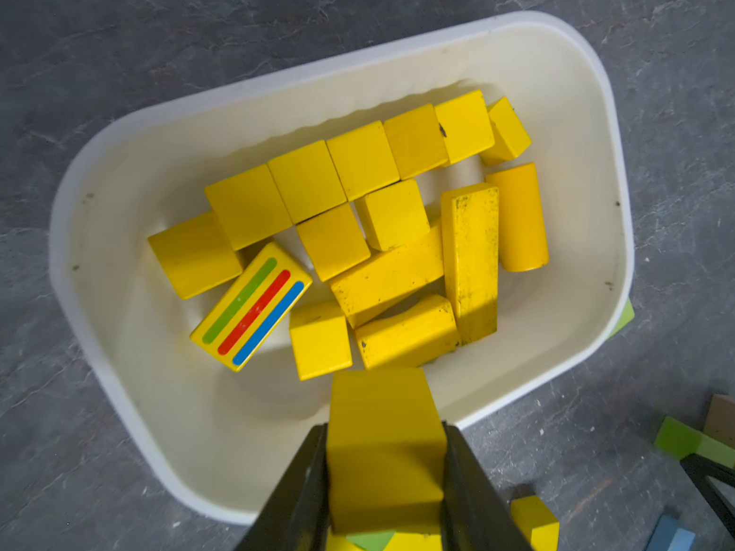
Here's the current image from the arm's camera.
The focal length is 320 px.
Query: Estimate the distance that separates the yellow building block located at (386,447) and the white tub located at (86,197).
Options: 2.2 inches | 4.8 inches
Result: 4.8 inches
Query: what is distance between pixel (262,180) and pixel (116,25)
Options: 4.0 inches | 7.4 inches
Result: 4.0 inches
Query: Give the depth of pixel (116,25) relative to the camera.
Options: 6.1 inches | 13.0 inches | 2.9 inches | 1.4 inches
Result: 6.1 inches
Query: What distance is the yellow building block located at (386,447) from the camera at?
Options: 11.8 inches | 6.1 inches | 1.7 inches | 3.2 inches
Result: 3.2 inches
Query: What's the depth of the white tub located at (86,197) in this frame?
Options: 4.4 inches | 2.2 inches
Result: 4.4 inches
